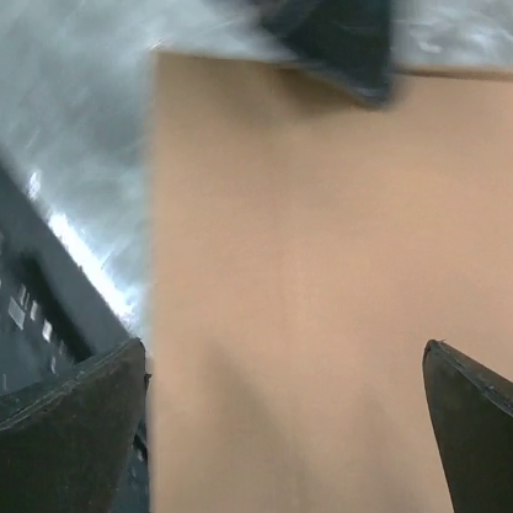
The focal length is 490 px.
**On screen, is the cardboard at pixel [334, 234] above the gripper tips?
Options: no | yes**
yes

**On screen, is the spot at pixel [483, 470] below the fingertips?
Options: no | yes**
yes

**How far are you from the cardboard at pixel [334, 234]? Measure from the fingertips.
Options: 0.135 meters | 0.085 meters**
0.085 meters

